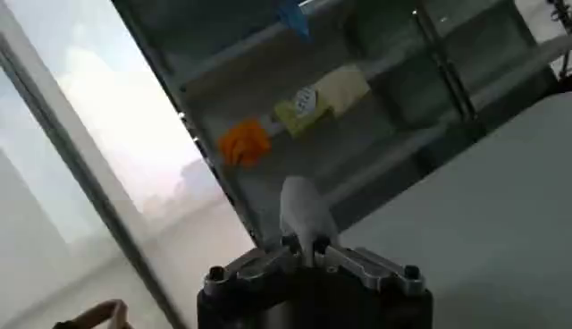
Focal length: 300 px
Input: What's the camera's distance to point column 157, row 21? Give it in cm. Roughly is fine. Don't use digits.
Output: One hundred forty-seven centimetres
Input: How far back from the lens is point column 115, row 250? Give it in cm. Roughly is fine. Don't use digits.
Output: One hundred sixty-six centimetres
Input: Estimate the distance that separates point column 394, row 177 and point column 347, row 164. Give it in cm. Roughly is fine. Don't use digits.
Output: Thirty centimetres
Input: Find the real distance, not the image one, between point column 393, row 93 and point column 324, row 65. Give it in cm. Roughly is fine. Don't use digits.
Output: Thirty-nine centimetres
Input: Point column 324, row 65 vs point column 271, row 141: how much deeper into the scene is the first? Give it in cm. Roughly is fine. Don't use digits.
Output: Forty-three centimetres
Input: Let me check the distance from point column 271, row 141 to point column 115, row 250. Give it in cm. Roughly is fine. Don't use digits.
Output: One hundred nineteen centimetres
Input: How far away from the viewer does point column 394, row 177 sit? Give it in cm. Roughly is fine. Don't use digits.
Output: One hundred fifty-eight centimetres
